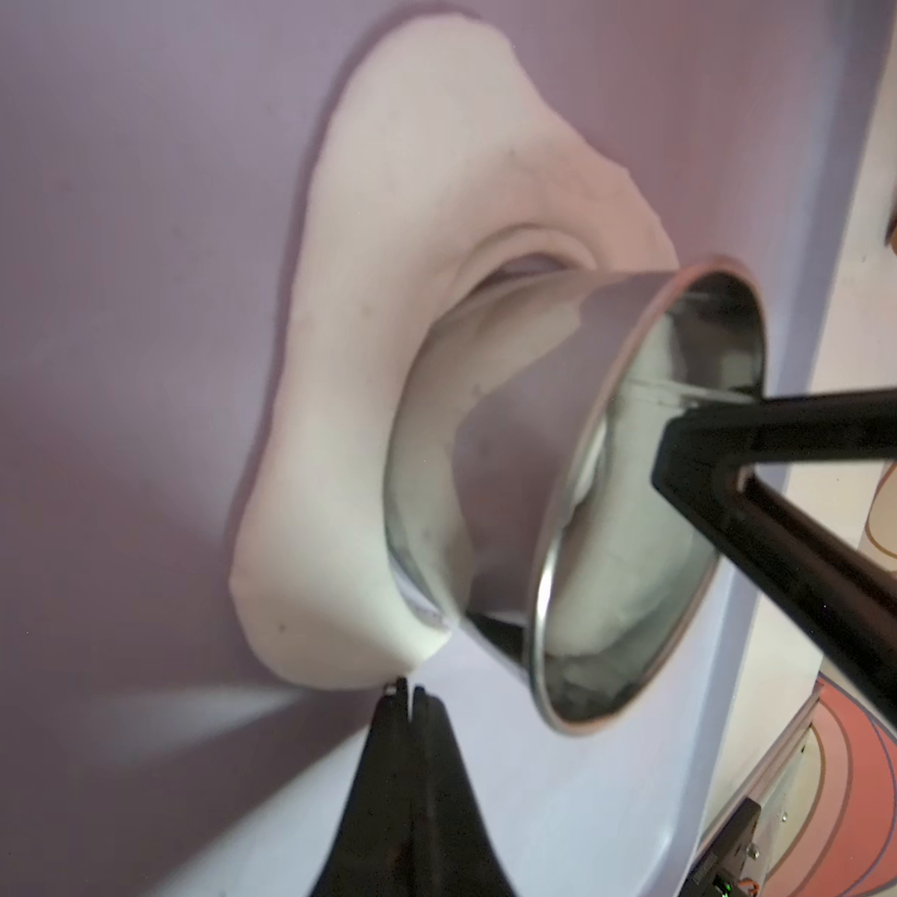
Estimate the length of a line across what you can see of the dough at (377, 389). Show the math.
Actual span ≈ 9.2 cm
Edge pixels: (238, 615), (551, 110)
Apparent span = √((551 - 238)² + (615 - 110)²) = 594 px
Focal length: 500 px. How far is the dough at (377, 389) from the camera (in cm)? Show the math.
Distance = focal length · actual span / apparent span = 500 · 9.2 / 594 = 7.7 cm
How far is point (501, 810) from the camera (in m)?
0.147
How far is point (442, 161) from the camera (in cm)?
7.3
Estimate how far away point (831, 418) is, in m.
0.089
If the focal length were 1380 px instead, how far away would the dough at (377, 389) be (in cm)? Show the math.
Distance = focal length · actual span / apparent span = 1380 · 9.2 / 594 = 21.4 cm
